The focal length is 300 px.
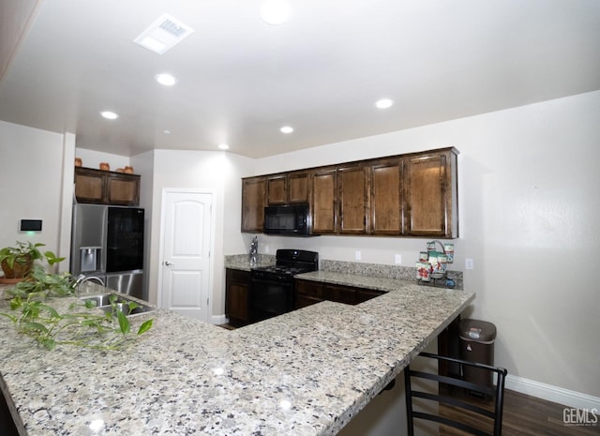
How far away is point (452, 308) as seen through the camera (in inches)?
69.6

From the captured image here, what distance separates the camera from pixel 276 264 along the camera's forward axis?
4547mm

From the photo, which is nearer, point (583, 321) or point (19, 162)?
point (583, 321)

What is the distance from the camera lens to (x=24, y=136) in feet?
11.4

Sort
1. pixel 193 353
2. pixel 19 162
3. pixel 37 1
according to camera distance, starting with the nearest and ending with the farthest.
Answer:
pixel 193 353 < pixel 37 1 < pixel 19 162

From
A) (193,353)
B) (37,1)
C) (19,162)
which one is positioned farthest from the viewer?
(19,162)

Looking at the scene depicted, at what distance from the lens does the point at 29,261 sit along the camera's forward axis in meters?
2.43

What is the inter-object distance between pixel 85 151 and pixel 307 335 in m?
4.91

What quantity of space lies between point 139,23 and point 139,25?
17 millimetres

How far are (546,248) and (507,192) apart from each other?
23.2 inches

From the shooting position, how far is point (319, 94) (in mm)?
2584

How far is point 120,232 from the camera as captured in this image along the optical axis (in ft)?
13.5

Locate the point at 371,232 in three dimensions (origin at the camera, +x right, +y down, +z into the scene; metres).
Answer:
(0.82, 0.16, 3.36)

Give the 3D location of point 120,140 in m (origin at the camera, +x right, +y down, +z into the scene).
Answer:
(-2.47, -1.07, 4.06)

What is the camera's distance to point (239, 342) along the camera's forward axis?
1.17m

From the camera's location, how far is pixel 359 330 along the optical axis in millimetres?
1323

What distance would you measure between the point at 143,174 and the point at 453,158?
437 centimetres

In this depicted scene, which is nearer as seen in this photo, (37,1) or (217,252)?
(37,1)

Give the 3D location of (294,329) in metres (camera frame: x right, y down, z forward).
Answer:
(-0.02, 0.51, 1.34)

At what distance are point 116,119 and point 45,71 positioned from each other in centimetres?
102

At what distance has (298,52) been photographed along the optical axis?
1.97 meters

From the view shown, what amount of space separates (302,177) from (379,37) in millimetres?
2338

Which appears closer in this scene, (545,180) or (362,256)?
(545,180)
